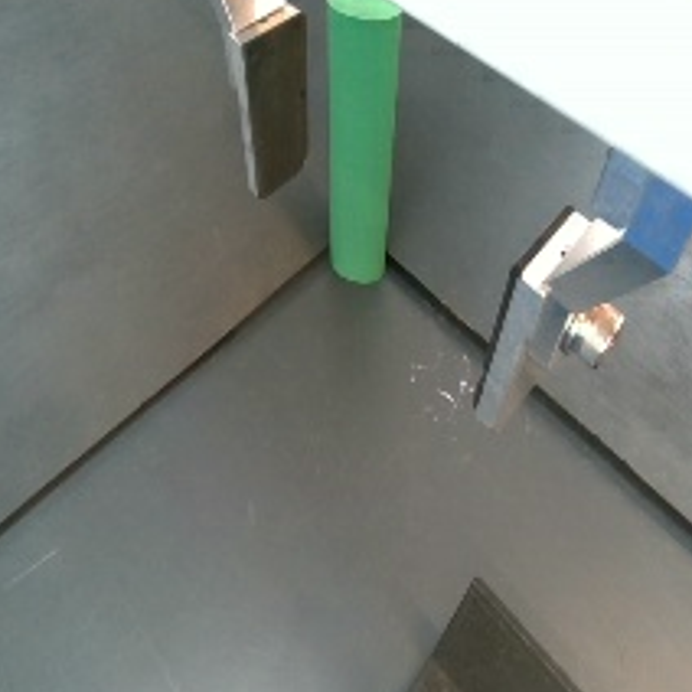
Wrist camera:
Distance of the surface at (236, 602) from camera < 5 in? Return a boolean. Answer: false
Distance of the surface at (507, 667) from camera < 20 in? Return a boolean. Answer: true
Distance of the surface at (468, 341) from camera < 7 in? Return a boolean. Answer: false
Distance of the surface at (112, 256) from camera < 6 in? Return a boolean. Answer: false
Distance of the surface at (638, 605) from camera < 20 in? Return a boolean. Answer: true
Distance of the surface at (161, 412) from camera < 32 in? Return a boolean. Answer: true
